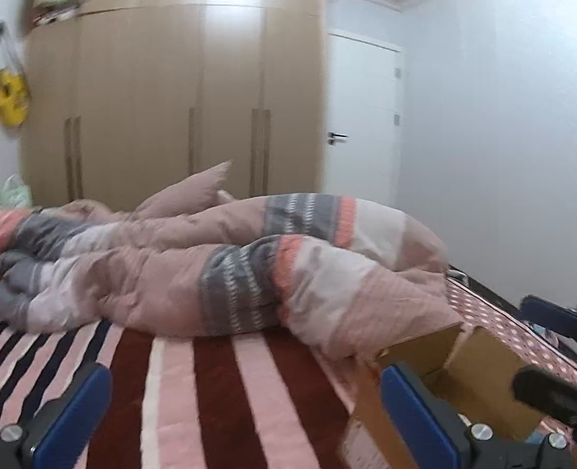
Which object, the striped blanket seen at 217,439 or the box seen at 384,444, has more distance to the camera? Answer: The striped blanket.
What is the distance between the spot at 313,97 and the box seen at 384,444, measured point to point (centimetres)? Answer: 224.1 centimetres.
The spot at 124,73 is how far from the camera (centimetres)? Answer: 171.8 centimetres.
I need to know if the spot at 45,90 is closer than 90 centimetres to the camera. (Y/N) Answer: N.
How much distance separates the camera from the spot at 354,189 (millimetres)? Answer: 3032 millimetres.
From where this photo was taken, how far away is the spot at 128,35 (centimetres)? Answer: 164.3 centimetres.
